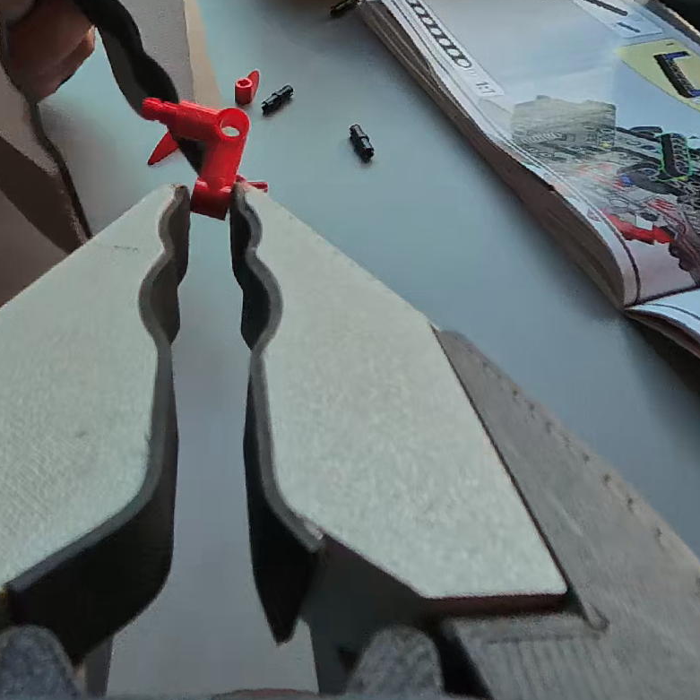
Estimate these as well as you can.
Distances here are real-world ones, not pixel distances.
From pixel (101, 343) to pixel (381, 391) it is 36 millimetres.
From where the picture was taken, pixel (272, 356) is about 92 millimetres away.
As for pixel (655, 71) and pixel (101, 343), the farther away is pixel (655, 71).
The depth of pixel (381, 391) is 90 millimetres.
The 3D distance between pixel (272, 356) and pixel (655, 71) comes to 290 millimetres.
